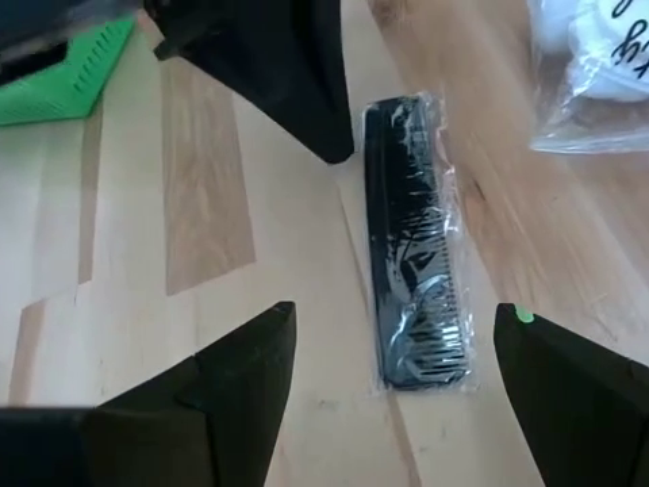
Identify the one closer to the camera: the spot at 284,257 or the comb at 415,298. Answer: the comb at 415,298
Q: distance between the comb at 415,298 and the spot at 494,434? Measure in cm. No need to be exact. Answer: about 5 cm
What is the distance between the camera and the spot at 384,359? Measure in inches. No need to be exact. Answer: about 6 in
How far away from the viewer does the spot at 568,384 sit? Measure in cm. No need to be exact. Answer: about 7 cm
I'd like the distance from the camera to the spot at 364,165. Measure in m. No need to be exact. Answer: about 0.19 m
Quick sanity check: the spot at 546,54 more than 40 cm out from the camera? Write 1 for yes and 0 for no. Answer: 0
